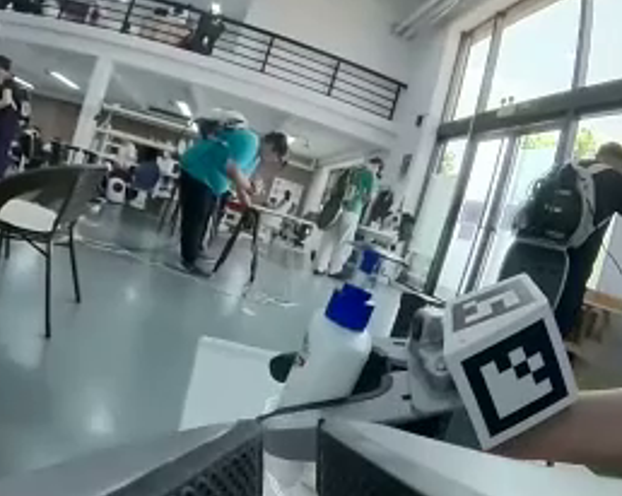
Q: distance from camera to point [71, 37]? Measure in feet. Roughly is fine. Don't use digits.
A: sixteen feet
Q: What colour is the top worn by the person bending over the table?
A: Teal blue
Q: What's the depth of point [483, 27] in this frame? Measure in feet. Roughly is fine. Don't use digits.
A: sixteen feet
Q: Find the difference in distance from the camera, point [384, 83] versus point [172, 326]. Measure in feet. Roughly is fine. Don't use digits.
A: fifteen feet
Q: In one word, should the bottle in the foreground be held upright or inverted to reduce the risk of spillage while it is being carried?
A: Upright
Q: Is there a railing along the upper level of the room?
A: Yes, there is.
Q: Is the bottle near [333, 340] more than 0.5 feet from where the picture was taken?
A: yes
